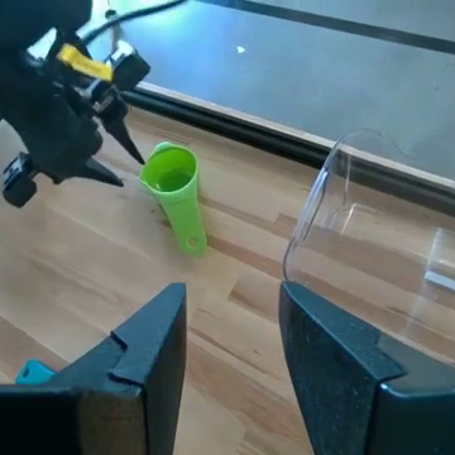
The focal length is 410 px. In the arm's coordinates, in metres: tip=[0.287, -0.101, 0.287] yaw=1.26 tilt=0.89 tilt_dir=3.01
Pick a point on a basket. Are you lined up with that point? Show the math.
Basket: pixel (418, 271)
Spot straight below the gripper: (282, 408)
Offset right in the image: about 0.143 m
Offset up in the image: about 0.121 m
Image right, in the arm's axes = (cos(yaw), sin(yaw)) = (cos(1.26), sin(1.26)) = (0.306, 0.952)
Image up, in the arm's axes = (-sin(yaw), cos(yaw)) = (-0.952, 0.306)
Move = offset right * image right + offset up * image up = 0.143 * (0.306, 0.952) + 0.121 * (-0.952, 0.306) = (-0.071, 0.173) m
Target = tip + move = (0.287, -0.101) + (-0.071, 0.173) = (0.216, 0.072) m
Distance to move = sqrt((-0.071)^2 + 0.173^2) = 0.187 m
Lined up (within 0.02 m)? 0.187 >= 0.02, so no
